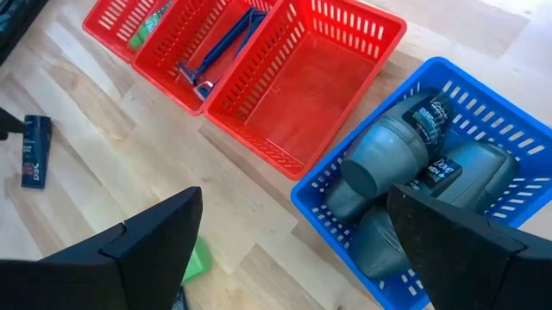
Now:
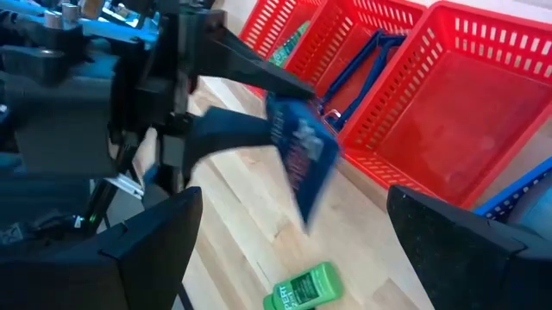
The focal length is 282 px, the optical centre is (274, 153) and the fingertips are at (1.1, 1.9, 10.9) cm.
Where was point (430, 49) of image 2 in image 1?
[293, 26]
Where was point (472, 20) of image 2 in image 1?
[324, 0]
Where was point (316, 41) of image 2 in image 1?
[190, 10]
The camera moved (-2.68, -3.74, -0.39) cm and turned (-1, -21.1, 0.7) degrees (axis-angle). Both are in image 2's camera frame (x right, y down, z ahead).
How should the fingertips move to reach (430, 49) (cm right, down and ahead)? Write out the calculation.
In image 1: (293, 26)
Lens distortion: small
Without the rotation = (293, 26) rotated by (1, 21.1, -0.7) degrees = (404, 6)
Shift in y = 6 − 49 = -43 px
Pixels from centre = 6 − 153 = -147 px
Depth = (focal length × move down − pixels from centre × move ahead) / shift = (282 × (-3.74) − (-147) × (-0.39)) / (-43) = (-1054.68 − 57.33) / (-43) = -1112.01 / (-43) = 25.9 cm
Right of the camera ≈ 14.6 cm
Down from the camera ≈ -9.7 cm
Offset = (right, down, depth) − fingertips = (14.6, -9.7, 25.9) − (1.1, 1.9, 10.9) = (13.5, -11.6, 15.0) cm
Between the fingers? no
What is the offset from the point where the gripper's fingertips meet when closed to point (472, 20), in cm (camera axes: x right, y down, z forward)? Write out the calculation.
In image 1: (324, 0)
Lens distortion: small
Without the rotation = (324, 0) rotated by (1, 21.1, -0.7) degrees = (443, -32)
Shift in y = -32 − 20 = -52 px
Pixels from centre = -32 − 153 = -185 px
Depth = (focal length × move down − pixels from centre × move ahead) / shift = (282 × (-3.74) − (-185) × (-0.39)) / (-52) = (-1054.68 − 72.15) / (-52) = -1126.83 / (-52) = 21.7 cm
Right of the camera ≈ 15.5 cm
Down from the camera ≈ -10.5 cm
Offset = (right, down, depth) − fingertips = (15.5, -10.5, 21.7) − (1.1, 1.9, 10.9) = (14.4, -12.4, 10.8) cm
Between the fingers? no
